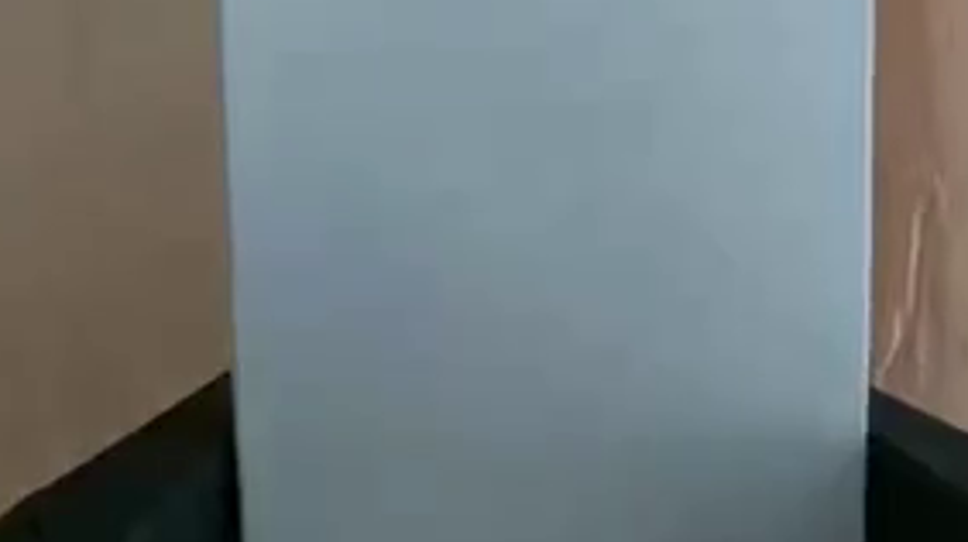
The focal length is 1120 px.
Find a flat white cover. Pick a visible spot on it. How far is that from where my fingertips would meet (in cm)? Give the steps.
Where the fingertips would meet: pixel (545, 422), depth ≈ 10.9 cm
Flat white cover: pixel (537, 125), depth ≈ 8.1 cm
Forward = object depth - fingertip depth = 8.1 - 10.9 = -2.8 cm
Right of the fingertips ≈ -0.3 cm
Down from the fingertips ≈ -2.6 cm
Distance = √(forward² + right² + down²) = √((-2.8)² + (-0.3)² + (-2.6)²) = 3.8 cm
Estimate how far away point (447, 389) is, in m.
0.083
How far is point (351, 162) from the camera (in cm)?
8.1
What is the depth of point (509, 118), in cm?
8.1
